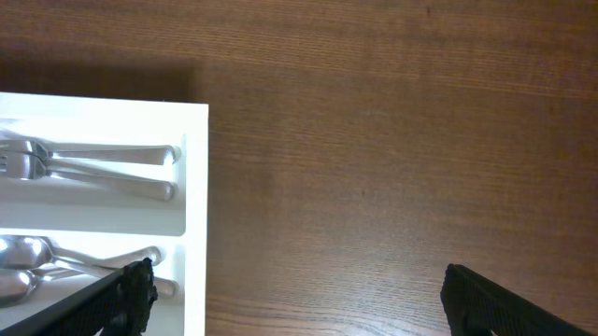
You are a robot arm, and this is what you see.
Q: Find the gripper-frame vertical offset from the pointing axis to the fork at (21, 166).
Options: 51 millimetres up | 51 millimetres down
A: 51 millimetres down
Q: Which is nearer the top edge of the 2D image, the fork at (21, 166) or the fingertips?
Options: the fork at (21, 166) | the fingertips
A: the fork at (21, 166)
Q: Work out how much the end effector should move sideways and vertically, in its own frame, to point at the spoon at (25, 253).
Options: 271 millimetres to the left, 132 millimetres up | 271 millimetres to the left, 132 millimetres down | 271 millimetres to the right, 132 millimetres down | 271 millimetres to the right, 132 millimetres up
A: 271 millimetres to the left, 132 millimetres down
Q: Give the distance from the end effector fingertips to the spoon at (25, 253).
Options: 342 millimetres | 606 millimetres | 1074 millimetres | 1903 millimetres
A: 342 millimetres
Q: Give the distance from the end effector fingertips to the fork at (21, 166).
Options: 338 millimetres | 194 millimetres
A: 338 millimetres
